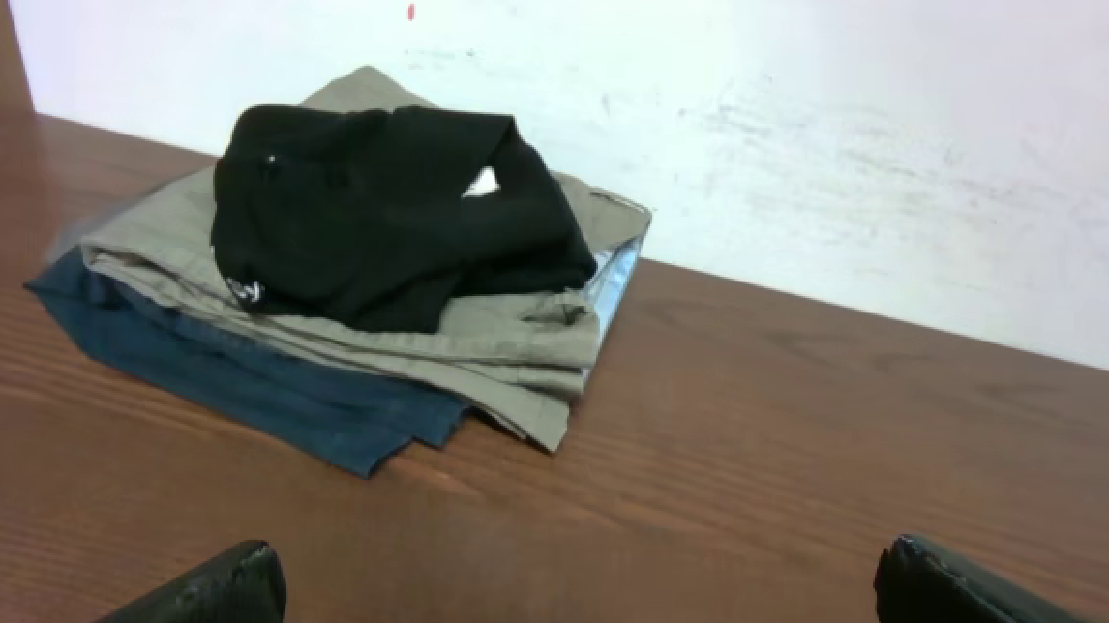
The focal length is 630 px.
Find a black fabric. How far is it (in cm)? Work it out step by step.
Location: (353, 238)
Opposite edges: (215, 219), (573, 219)
Span in the image = 573 - 215 = 358 px
True span ~ 20.1 cm
Distance = focal length * true span / span in the image = 630 * 20.1 / 358 = 35.4 cm
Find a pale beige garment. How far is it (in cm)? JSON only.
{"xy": [515, 341], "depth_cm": 33.6}
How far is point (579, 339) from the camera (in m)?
0.34
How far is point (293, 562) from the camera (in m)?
0.27
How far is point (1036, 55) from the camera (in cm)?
48.5
